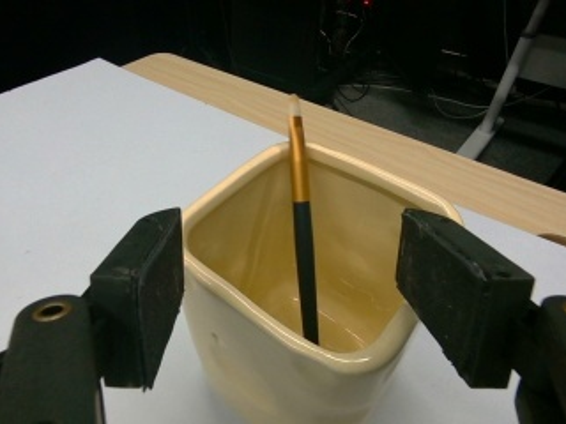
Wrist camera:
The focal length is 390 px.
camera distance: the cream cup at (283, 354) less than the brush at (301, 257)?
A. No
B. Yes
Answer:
B. Yes
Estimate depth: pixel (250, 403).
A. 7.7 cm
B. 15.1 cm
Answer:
B. 15.1 cm
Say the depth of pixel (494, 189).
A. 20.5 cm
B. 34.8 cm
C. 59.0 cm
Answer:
B. 34.8 cm
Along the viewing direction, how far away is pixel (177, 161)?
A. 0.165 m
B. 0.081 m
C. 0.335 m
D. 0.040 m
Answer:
C. 0.335 m
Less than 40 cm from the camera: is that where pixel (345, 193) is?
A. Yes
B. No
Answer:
A. Yes
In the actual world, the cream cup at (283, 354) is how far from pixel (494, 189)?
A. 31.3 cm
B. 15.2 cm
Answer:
A. 31.3 cm
